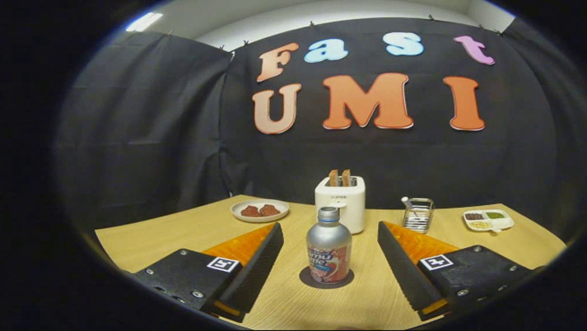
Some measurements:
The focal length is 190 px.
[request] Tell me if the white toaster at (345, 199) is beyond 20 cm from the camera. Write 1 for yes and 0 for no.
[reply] 1
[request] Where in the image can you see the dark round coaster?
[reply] (308, 281)
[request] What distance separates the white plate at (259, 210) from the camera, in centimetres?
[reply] Approx. 70.1 cm.
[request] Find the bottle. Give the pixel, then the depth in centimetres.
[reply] (328, 247), 25.5 cm
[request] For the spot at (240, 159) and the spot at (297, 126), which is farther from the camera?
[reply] The spot at (240, 159).
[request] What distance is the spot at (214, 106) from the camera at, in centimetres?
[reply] Approx. 107.1 cm.
